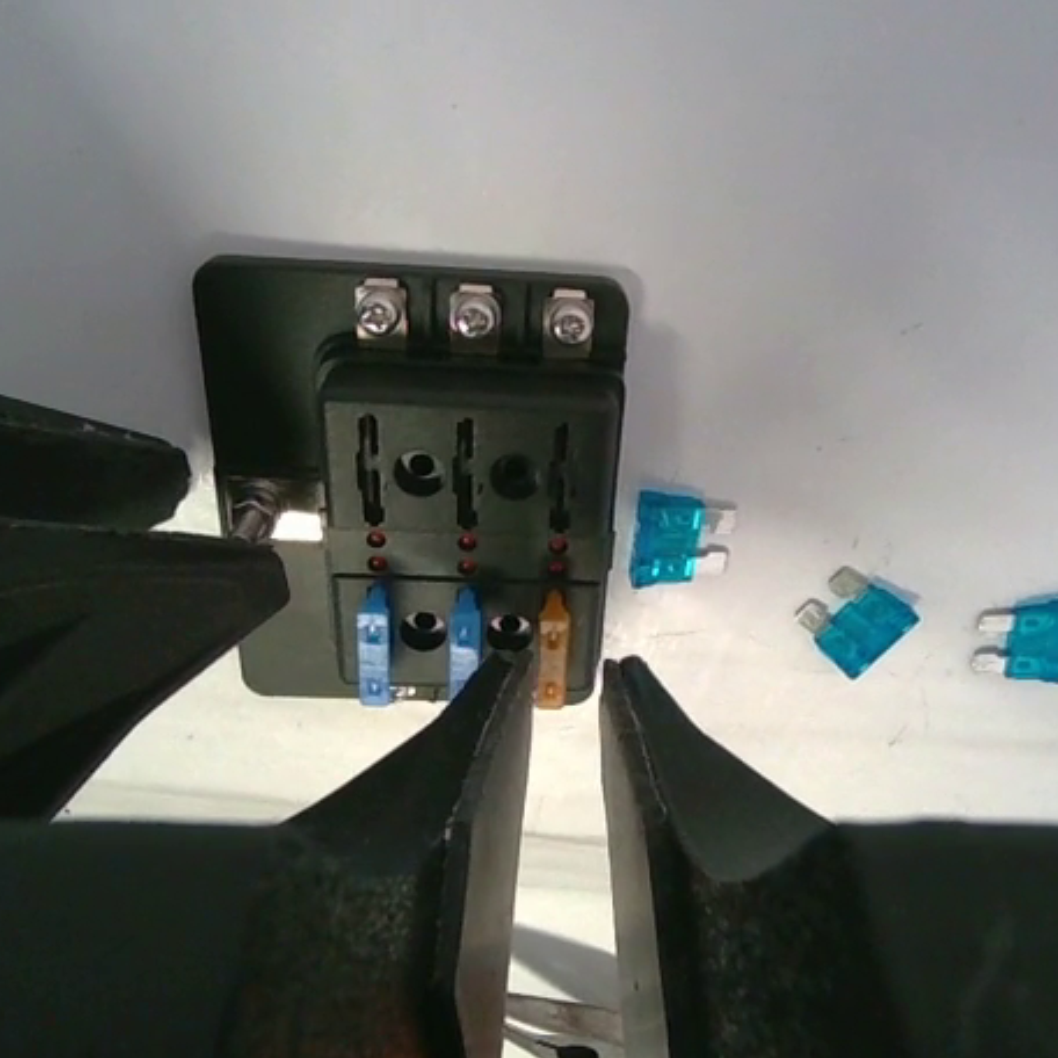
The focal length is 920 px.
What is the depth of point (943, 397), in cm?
16.1
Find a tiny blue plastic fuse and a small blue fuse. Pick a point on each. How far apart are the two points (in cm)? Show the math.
Tiny blue plastic fuse: pixel (372, 625), depth ≈ 14.6 cm
Small blue fuse: pixel (671, 555), depth ≈ 17.1 cm
Difference in the image plane ≈ 5.2 cm
Depth difference = 17.1 − 14.6 = 2.5 cm
Distance = √(difference in the image plane² + depth difference²) = √(5.2² + 2.5²) = 5.8 cm
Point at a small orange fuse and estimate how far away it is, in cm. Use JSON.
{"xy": [553, 616], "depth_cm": 15.3}
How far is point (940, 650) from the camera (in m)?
0.190
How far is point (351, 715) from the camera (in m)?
0.192
